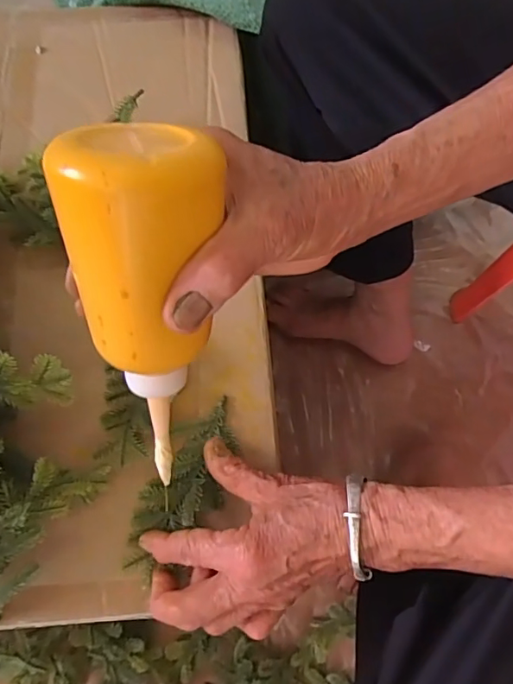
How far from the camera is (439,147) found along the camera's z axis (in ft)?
0.835

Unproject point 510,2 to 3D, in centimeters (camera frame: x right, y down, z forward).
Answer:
(18.2, -24.3, 37.4)

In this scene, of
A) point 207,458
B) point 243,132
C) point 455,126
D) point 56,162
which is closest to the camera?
point 56,162

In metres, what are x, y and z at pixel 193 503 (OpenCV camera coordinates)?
(-0.040, 0.104, 0.336)

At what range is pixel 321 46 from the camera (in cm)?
38.7

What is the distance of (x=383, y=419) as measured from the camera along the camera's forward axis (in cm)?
69.5

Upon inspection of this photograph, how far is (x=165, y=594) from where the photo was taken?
1.015 ft

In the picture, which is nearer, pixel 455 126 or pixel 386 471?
pixel 455 126

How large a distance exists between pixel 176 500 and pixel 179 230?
21.4cm

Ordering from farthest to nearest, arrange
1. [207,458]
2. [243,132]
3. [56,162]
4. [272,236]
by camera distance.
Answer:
[243,132]
[207,458]
[272,236]
[56,162]

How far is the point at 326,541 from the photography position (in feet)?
0.949

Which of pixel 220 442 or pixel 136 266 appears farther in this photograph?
pixel 220 442

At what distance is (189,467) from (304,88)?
299 millimetres

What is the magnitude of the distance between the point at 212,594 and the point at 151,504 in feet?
0.234

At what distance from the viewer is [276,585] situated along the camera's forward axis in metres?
0.291

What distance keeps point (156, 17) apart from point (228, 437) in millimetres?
427

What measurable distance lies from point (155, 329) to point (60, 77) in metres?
0.400

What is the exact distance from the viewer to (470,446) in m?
0.677

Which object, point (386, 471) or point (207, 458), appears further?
point (386, 471)

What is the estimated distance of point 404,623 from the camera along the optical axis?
0.979 ft

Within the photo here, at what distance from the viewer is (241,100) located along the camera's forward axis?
18.87 inches

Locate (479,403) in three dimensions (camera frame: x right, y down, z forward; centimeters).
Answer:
(29.6, 8.2, 69.5)

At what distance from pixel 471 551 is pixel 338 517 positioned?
7.0 centimetres
